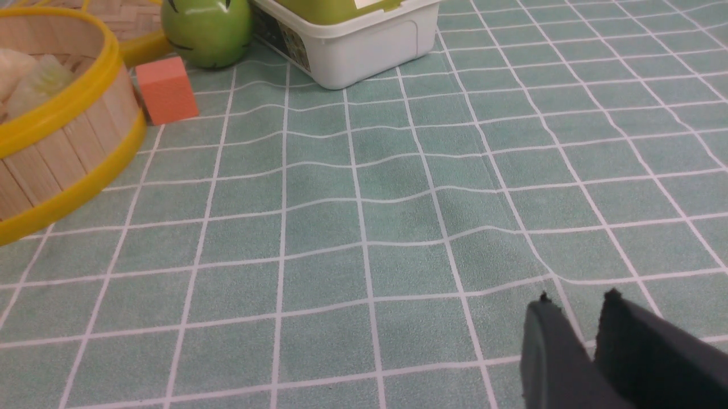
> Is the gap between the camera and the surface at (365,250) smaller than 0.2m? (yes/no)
No.
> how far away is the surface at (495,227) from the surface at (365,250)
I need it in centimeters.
Around 7.6cm.
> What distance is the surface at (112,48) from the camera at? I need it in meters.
Around 0.358m.
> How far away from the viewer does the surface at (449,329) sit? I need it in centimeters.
Around 25.1cm.
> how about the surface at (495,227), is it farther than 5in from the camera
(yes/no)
Yes.
